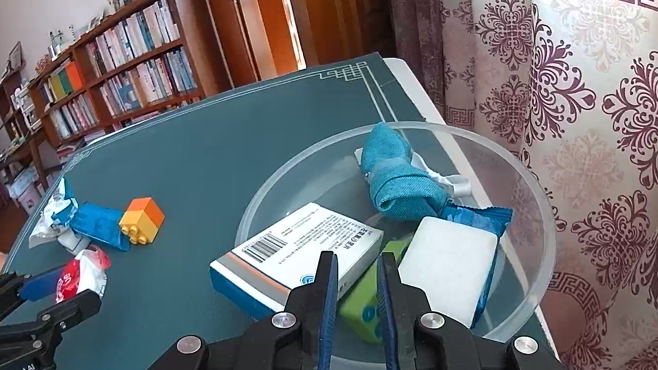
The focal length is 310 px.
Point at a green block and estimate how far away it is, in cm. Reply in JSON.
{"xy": [357, 307], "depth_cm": 16.7}
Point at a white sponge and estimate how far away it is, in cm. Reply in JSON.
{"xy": [449, 257], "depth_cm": 15.1}
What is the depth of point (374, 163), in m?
0.250
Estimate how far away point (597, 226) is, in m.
0.280
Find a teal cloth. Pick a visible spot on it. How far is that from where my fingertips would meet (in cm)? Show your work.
Where the fingertips would meet: at (357, 264), depth ≈ 12.9 cm
Teal cloth: at (402, 191), depth ≈ 20.0 cm
Forward = object depth - fingertip depth = 20.0 - 12.9 = 7.1 cm
Right of the fingertips ≈ 3.0 cm
Down from the fingertips ≈ -2.9 cm
Total distance = sqrt(forward^2 + right^2 + down^2) = sqrt(7.1^2 + 3.0^2 + (-2.9)^2) = 8.2 cm
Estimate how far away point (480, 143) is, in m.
0.251
